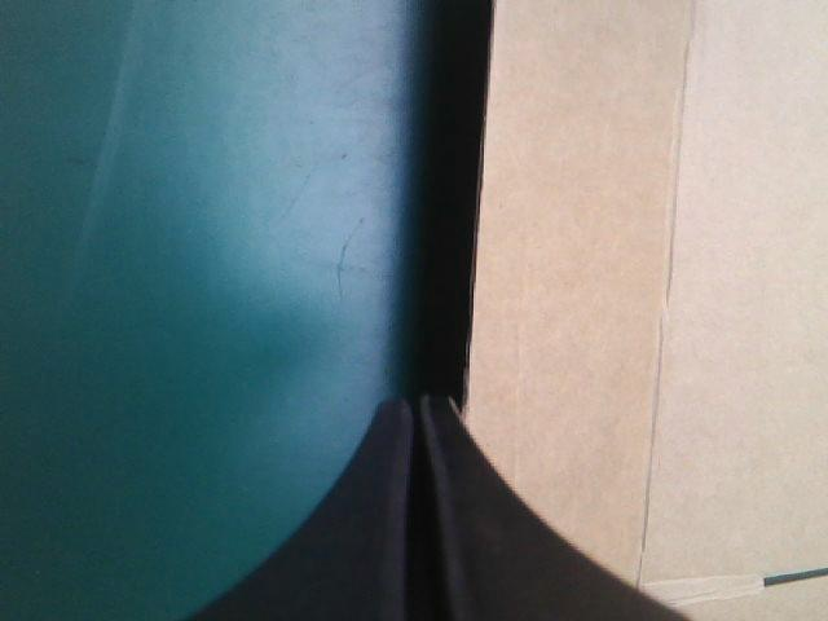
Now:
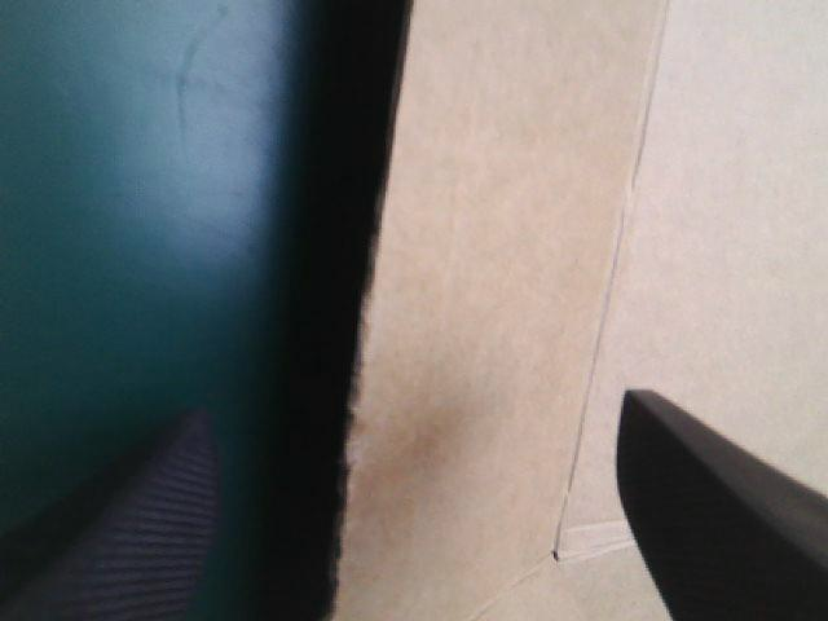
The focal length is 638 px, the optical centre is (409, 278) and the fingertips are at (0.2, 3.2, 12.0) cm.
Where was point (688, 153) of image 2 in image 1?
[713, 272]
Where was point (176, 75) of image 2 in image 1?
[336, 266]
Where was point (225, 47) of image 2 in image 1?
[364, 243]
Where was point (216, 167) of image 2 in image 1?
[363, 319]
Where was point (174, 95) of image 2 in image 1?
[335, 278]
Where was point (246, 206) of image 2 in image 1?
[382, 342]
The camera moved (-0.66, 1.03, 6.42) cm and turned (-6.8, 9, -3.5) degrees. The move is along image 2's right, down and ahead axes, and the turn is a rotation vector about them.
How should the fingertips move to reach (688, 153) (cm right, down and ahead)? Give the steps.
Match in image 1: (713, 272)
Lens distortion: small
Corrected for the turn = (713, 272) rotated by (6.8, -9, 3.5) degrees = (601, 213)
Shift in x = 601 − 688 = -87 px
Pixels from centre = 601 − 409 = 192 px
Depth = (focal length × move right − pixels from centre × move ahead) ÷ shift = (638 × (-0.66) − 192 × 6.42) ÷ (-87) = (-421.08 − 1232.64) ÷ (-87) = -1653.72 ÷ (-87) = 19.0 cm
Right of the camera = (x − centre x) × depth ÷ focal length = (688 − 409) × 19.0 ÷ 638 = 8.3 cm
Down from the camera = (y − centre y) × depth ÷ focal length = (153 − 278) × 19.0 ÷ 638 = -3.7 cm
From the fingertips = (right, down, depth) − fingertips = (8.3, -3.7, 19.0) − (0.2, 3.2, 12.0) = (8.1, -6.9, 7.0) cm
Between the fingers? no
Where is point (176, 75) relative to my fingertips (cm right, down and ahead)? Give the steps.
Match in image 1: (336, 266)
Lens distortion: small
Corrected for the turn = (336, 266) rotated by (6.8, -9, 3.5) degrees = (234, 180)
Shift in y = 180 − 75 = 105 px
Pixels from centre = 180 − 278 = -98 px
Depth = (focal length × move down − pixels from centre × move ahead) ÷ shift = (638 × 1.03 − (-98) × 6.42) ÷ 105 = (657.14 − (-629.16)) ÷ 105 = 1286.3 ÷ 105 = 12.3 cm
Right of the camera = (x − centre x) × depth ÷ focal length = (176 − 409) × 12.3 ÷ 638 = -4.5 cm
Down from the camera = (y − centre y) × depth ÷ focal length = (75 − 278) × 12.3 ÷ 638 = -3.9 cm
From the fingertips = (right, down, depth) − fingertips = (-4.5, -3.9, 12.3) − (0.2, 3.2, 12.0) = (-4.7, -7.1, 0.3) cm
Between the fingers? no
